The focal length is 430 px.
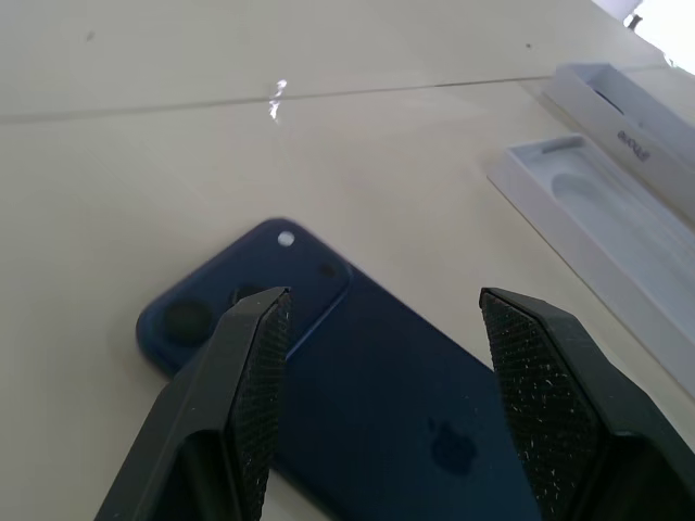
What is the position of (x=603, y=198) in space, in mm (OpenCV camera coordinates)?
(169, -44, 280)

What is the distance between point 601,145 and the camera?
35.1cm

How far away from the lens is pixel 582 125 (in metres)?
0.36

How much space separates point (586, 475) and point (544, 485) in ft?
0.04

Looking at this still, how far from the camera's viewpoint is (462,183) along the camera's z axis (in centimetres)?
24.9

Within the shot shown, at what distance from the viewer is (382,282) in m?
0.19

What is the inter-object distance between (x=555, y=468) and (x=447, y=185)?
0.636 feet

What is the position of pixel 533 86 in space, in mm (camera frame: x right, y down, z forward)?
(168, -160, 380)

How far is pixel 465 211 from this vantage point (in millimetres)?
235

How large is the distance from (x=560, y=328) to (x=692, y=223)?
0.33 m

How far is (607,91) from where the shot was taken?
407mm

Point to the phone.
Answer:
(358, 402)

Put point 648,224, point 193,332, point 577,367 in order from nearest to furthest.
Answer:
point 577,367, point 193,332, point 648,224

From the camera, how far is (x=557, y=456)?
0.225 feet

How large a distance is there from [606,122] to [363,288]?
0.30 metres

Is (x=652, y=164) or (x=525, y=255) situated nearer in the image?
(x=525, y=255)

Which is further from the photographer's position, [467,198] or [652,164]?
[652,164]

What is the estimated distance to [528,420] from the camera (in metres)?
0.08
